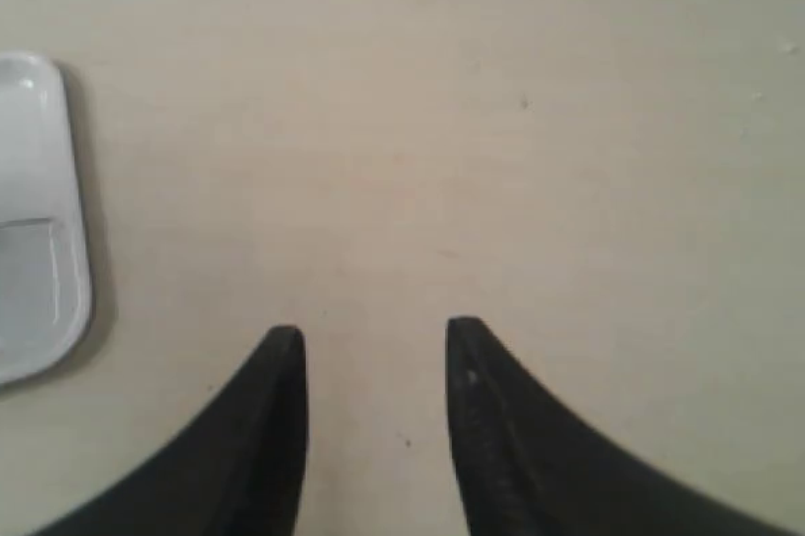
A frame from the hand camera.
Q: how far ahead along the gripper direction is the tray at x=7, y=167
In centimeters, please.
A: 23.6
Q: Before grasping the tray at x=7, y=167, should you move the gripper right? True or false?
A: False.
